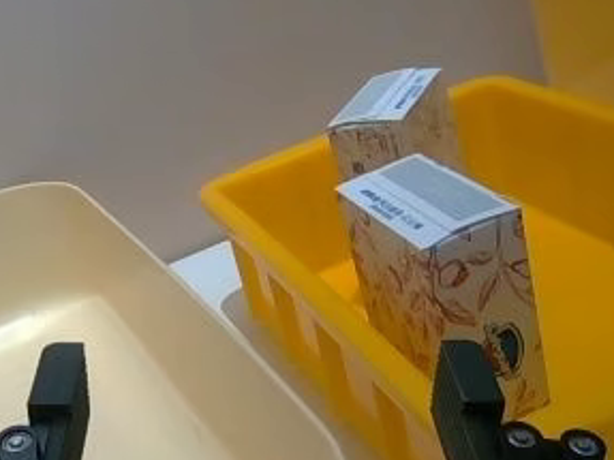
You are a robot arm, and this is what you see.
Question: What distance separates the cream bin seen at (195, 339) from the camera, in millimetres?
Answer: 318 millimetres

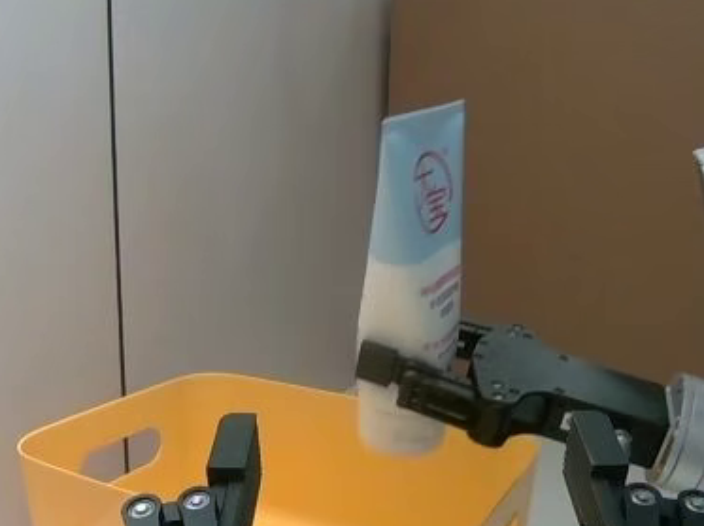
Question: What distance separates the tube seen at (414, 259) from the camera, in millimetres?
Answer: 337 millimetres

